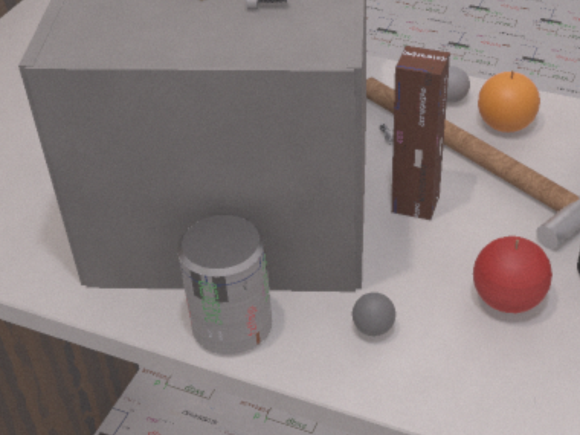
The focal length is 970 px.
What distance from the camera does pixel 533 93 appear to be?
1055 millimetres

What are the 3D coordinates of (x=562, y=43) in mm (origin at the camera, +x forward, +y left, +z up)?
(2786, -793, 507)

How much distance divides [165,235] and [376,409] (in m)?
0.248

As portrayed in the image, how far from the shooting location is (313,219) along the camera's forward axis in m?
0.863

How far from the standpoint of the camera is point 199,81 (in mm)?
771

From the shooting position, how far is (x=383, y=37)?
2.852 m

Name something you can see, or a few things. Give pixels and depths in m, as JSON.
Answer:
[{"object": "box", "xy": [418, 130], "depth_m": 0.919}, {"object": "hammer", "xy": [509, 173], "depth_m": 1.011}]

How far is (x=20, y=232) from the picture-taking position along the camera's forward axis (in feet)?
3.311

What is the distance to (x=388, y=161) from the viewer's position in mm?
1065

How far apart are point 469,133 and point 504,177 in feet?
0.230

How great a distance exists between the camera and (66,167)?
2.765 feet

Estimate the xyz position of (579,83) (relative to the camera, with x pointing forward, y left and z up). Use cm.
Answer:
(263.8, -79.8, 37.1)

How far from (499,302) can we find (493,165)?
0.209 meters

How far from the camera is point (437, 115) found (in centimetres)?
89.9

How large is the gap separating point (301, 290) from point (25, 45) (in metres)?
0.576
